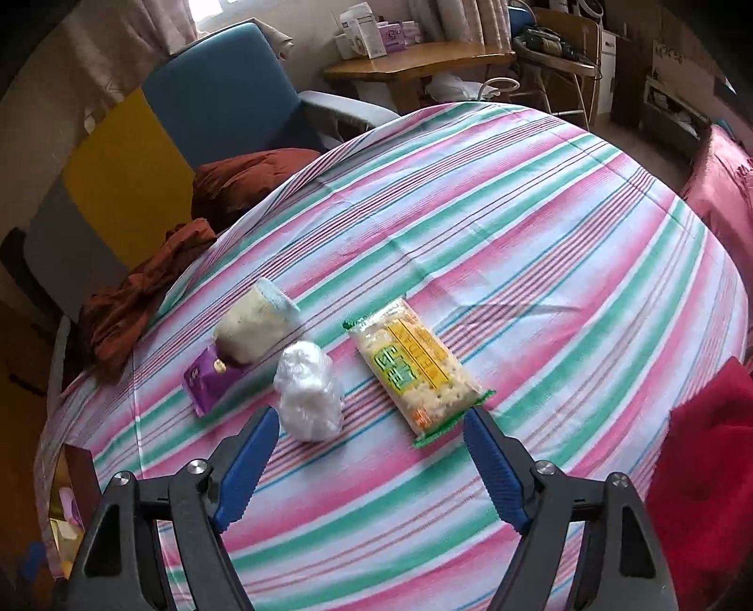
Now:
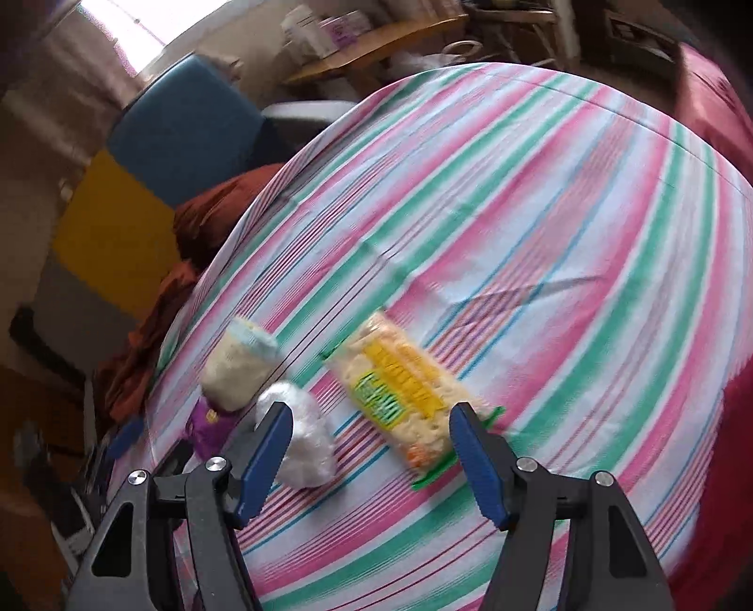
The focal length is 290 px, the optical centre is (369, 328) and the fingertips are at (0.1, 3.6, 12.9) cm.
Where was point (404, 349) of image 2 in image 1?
[421, 331]
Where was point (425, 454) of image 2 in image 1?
[428, 417]
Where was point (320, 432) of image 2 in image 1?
[335, 389]
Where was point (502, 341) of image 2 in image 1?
[497, 342]
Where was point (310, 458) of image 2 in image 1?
[323, 412]
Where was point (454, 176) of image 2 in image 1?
[479, 202]
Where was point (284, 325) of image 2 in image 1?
[307, 294]
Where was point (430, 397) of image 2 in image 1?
[438, 372]
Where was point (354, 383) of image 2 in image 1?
[374, 351]
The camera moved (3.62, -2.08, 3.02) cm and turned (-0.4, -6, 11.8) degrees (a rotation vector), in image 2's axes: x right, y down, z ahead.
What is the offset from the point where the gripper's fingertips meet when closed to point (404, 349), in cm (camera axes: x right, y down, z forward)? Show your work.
In image 1: (421, 331)
Lens distortion: small
Corrected for the turn = (421, 331) rotated by (0.4, 6, -11.8) degrees = (452, 315)
Disparity in x = 452 - 404 = 48 px
Pixels from centre = 452 - 369 = 83 px
Depth = (focal length * move right - pixels from centre * move ahead) / disparity = (290 * 3.62 - 83 * 3.02) / 48 = (1049.8 - 250.66) / 48 = 799.14 / 48 = 16.6 cm
Right of the camera = (x - centre x) * depth / focal length = (404 - 369) * 16.6 / 290 = 2.0 cm
Down from the camera = (y - centre y) * depth / focal length = (349 - 328) * 16.6 / 290 = 1.2 cm
From the fingertips = (right, down, depth) - fingertips = (2.0, 1.2, 16.6) - (0.1, 3.6, 12.9) = (1.9, -2.4, 3.7) cm
If I closed now, would that point be between the fingertips? no
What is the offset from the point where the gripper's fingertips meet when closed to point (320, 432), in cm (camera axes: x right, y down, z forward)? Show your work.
In image 1: (335, 389)
Lens distortion: small
Corrected for the turn = (335, 389) rotated by (0.4, 6, -11.8) degrees = (378, 389)
Disparity in x = 378 - 320 = 58 px
Pixels from centre = 378 - 369 = 9 px
Depth = (focal length * move right - pixels from centre * move ahead) / disparity = (290 * 3.62 - 9 * 3.02) / 58 = (1049.8 - 27.18) / 58 = 1022.62 / 58 = 17.6 cm
Right of the camera ~ -3.2 cm
Down from the camera ~ 6.7 cm
From the fingertips = (right, down, depth) - fingertips = (-3.2, 6.7, 17.6) - (0.1, 3.6, 12.9) = (-3.3, 3.1, 4.7) cm
If I closed now, would that point be between the fingertips? no
